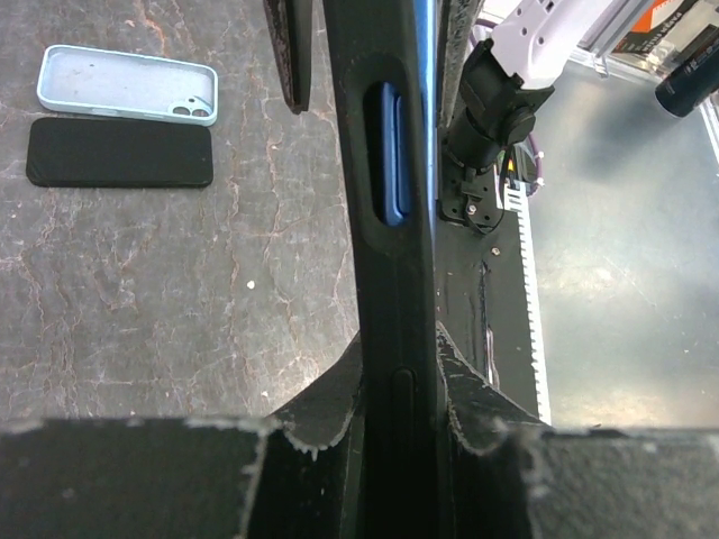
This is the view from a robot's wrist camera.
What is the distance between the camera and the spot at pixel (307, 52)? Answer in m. 0.144 metres
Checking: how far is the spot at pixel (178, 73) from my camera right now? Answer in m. 0.524 metres
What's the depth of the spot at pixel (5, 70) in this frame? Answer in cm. 47.8 centimetres
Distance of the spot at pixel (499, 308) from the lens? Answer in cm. 50.1 centimetres
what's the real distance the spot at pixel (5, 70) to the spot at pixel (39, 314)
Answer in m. 0.247 metres
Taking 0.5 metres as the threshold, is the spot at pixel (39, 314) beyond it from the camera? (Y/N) N
